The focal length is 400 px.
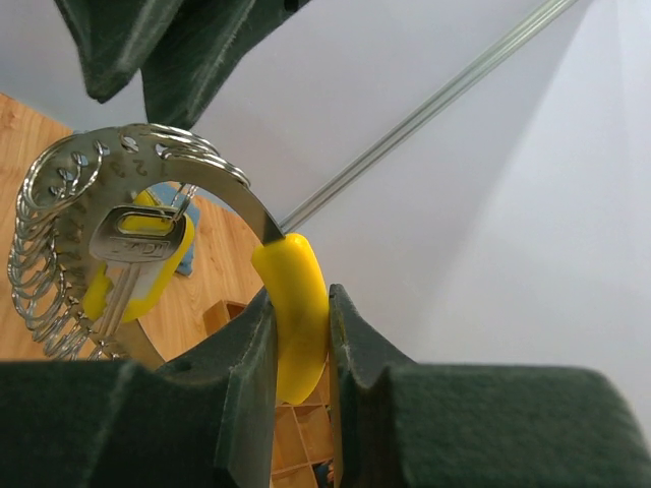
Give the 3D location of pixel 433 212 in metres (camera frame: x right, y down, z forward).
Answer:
(0.237, -0.060, 0.841)

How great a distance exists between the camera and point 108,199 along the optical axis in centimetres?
10.6

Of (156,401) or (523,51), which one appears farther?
(523,51)

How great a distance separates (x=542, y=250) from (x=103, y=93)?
2.407 feet

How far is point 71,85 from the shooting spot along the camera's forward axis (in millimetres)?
670

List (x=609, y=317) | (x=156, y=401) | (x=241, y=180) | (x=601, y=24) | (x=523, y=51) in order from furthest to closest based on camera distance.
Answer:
(x=523, y=51) → (x=601, y=24) → (x=609, y=317) → (x=241, y=180) → (x=156, y=401)

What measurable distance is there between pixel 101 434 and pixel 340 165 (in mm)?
991

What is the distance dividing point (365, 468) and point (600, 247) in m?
0.75

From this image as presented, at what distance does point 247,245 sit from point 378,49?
0.50 metres

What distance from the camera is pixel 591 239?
64.5 cm

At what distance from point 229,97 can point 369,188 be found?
1.284ft

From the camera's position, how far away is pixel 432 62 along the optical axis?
33.87 inches

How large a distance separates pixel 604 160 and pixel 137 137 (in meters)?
0.80

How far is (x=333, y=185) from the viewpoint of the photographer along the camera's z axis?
1024mm

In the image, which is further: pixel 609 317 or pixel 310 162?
pixel 310 162

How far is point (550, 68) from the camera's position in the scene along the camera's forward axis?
2.614 ft

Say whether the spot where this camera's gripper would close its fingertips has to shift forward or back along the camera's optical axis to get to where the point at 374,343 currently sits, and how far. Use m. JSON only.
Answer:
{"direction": "back", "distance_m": 0.062}

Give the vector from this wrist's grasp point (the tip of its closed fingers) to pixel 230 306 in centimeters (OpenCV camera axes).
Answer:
(-14.1, 8.5, 48.7)

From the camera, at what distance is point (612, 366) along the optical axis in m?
0.57

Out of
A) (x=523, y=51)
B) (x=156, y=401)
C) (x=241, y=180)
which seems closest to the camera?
(x=156, y=401)

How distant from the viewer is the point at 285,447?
8.8 cm

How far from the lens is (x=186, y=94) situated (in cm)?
11.6

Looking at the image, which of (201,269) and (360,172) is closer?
(201,269)

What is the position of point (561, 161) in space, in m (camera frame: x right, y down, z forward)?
(0.439, -0.147, 0.718)

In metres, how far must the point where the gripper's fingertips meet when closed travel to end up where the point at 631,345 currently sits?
0.63

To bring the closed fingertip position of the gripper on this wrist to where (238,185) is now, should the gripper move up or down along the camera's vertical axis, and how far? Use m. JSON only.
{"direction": "up", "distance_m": 0.033}

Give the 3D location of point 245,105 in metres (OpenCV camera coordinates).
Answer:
(-0.155, -0.275, 0.798)
